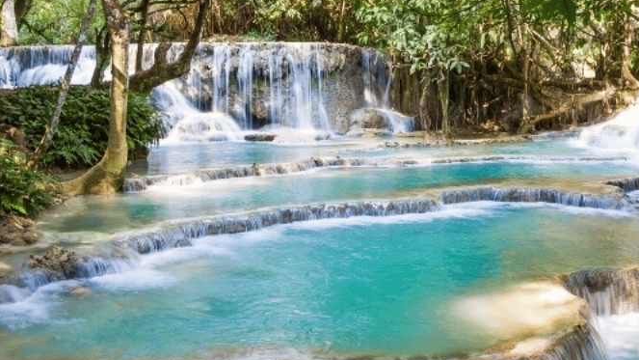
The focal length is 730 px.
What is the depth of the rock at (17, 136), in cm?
1056.2
